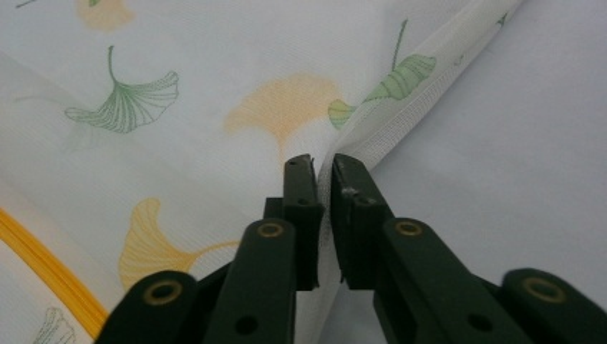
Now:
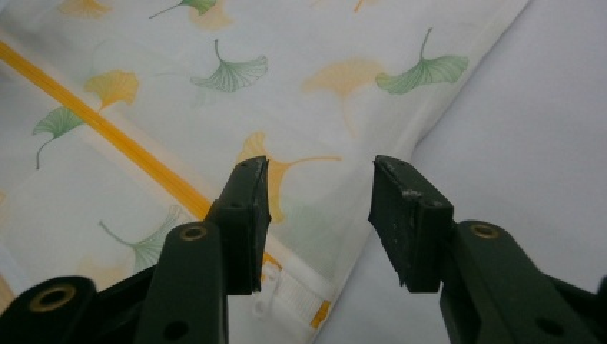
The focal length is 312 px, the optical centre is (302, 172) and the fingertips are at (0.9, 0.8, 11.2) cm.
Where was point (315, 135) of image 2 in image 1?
[238, 204]
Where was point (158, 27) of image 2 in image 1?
[29, 24]
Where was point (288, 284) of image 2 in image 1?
out of view
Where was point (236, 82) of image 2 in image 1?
[134, 117]
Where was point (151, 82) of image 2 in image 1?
[8, 111]
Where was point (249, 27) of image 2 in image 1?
[156, 26]
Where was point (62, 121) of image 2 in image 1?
out of view
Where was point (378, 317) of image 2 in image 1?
out of view
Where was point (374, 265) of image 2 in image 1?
out of view
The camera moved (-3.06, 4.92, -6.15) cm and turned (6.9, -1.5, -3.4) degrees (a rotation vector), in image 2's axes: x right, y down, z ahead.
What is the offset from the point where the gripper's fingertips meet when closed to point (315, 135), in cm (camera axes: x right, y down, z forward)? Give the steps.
Match in image 1: (238, 204)
Lens distortion: small
Corrected for the turn = (238, 204) rotated by (-6.9, 1.5, 3.4) degrees = (242, 239)
Parallax in y = 239 - 135 = 104 px
Pixels from centre = 239 - 172 = 67 px
Depth = (focal length × move down - pixels from centre × move ahead) / parallax = (312 × 4.92 - 67 × (-6.15)) / 104 = (1535.04 - (-412.05)) / 104 = 1947.09 / 104 = 18.7 cm
Right of the camera = (x - centre x) × depth / focal length = (315 - 302) × 18.7 / 312 = 0.8 cm
Down from the camera = (y - centre y) × depth / focal length = (135 - 172) × 18.7 / 312 = -2.2 cm
Offset = (right, down, depth) - fingertips = (0.8, -2.2, 18.7) - (0.9, 0.8, 11.2) = (-0.1, -3.0, 7.5) cm
Would closing now pinch that exact spot? no
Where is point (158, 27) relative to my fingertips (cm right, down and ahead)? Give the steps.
Match in image 1: (29, 24)
Lens distortion: small
Corrected for the turn = (29, 24) rotated by (-6.9, 1.5, 3.4) degrees = (63, 56)
Parallax in x = 63 - 158 = -95 px
Pixels from centre = 63 - 302 = -239 px
Depth = (focal length × move right - pixels from centre × move ahead) / parallax = (312 × (-3.06) - (-239) × (-6.15)) / (-95) = (-954.72 - 1469.85) / (-95) = -2424.57 / (-95) = 25.5 cm
Right of the camera ≈ -11.9 cm
Down from the camera ≈ -12.0 cm
Offset = (right, down, depth) - fingertips = (-11.9, -12.0, 25.5) - (0.9, 0.8, 11.2) = (-12.8, -12.8, 14.3) cm
Would closing now pinch that exact spot? no
